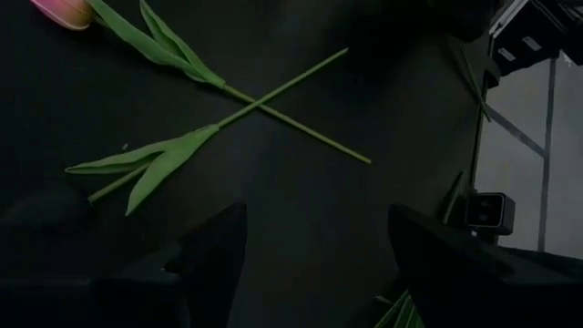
Relative to the camera, the spot at (477, 27) sits at a depth of 33 cm.
The z-distance from the camera to the spot at (34, 129) is 21 cm.
The estimated distance from the spot at (477, 27) to the spot at (509, 231) is 24 cm.
The spot at (546, 102) lies at roughly 219 cm from the camera.
Comparing the spot at (557, 177) with the spot at (332, 300), the object at greater depth is the spot at (557, 177).
